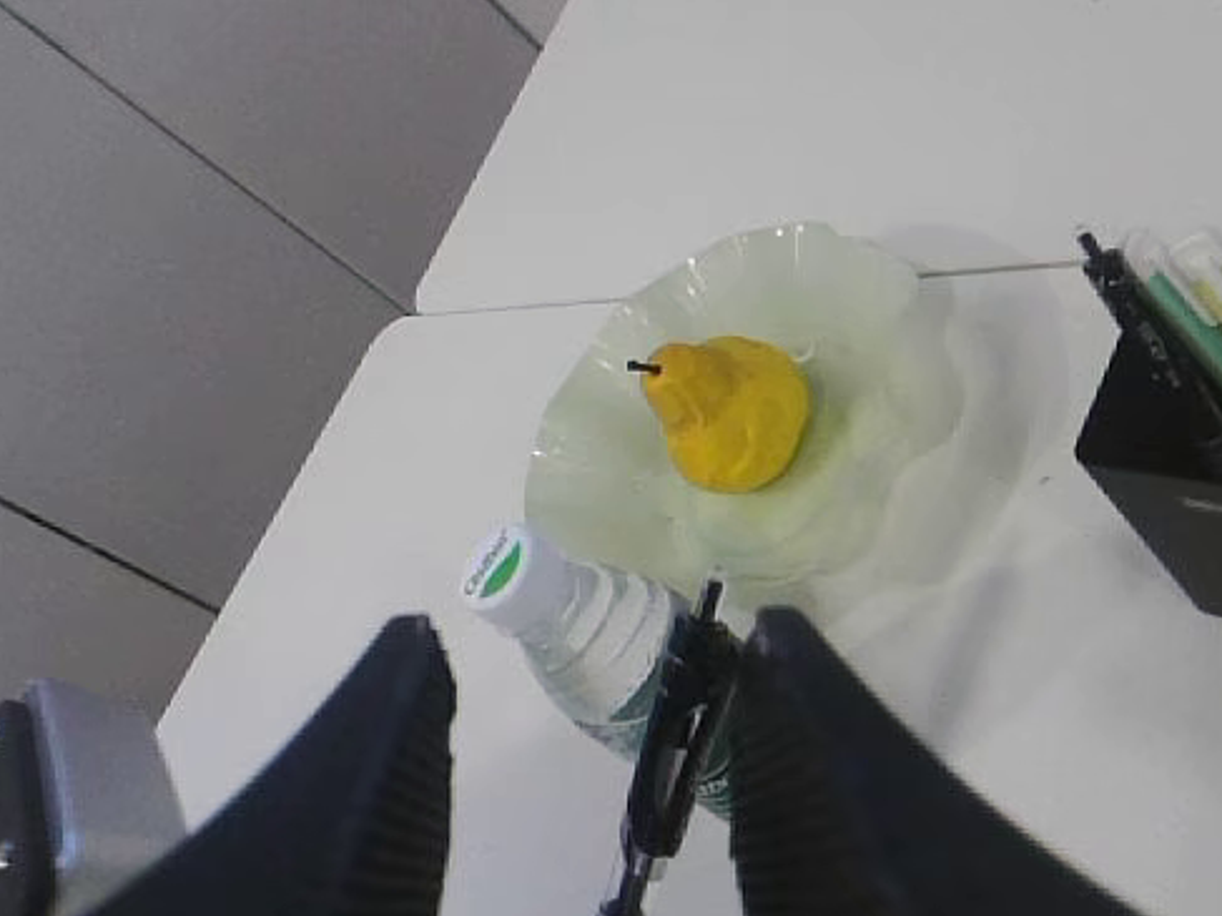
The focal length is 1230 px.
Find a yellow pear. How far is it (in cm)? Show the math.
Position in the image: (728, 397)
Opposite edges: (703, 344), (768, 482)
Size in pixels = sqrt((768 - 703)**2 + (482 - 344)**2) = 153 px
Physical size ~ 7.1 cm
Distance = focal length * physical size / size in pixels = 1230 * 7.1 / 153 = 57.1 cm
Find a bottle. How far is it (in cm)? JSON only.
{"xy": [590, 623], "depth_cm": 39.8}
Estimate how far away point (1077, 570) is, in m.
0.461
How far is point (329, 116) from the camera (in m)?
1.469
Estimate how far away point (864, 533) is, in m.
0.532
